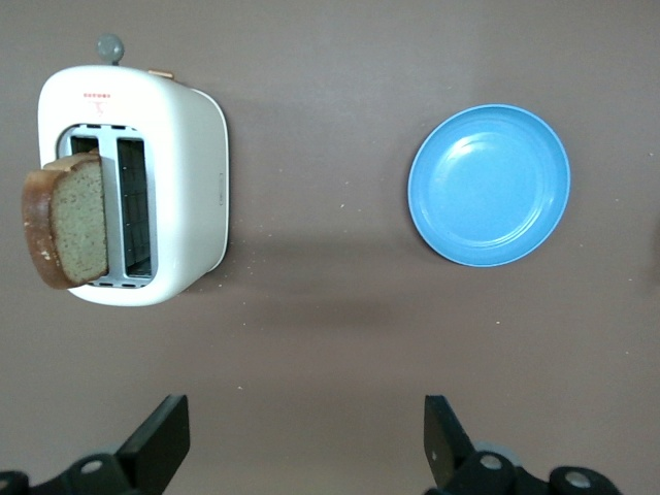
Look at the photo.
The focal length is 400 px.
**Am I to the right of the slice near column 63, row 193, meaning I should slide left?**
Yes

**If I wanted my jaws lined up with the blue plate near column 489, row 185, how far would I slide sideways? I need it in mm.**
208 mm right to line up with the blue plate near column 489, row 185.

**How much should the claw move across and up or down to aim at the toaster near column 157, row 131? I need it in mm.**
146 mm left and 152 mm up should do it.

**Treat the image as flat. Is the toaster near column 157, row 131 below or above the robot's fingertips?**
The toaster near column 157, row 131 appears above the robot's fingertips in the image.

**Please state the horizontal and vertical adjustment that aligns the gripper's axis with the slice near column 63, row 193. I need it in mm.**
In the gripper's frame, pointing the fingers straight at the slice near column 63, row 193 calls for a shift of 200 mm left and 95 mm up.

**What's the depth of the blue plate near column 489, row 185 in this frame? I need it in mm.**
506 mm, roughly.

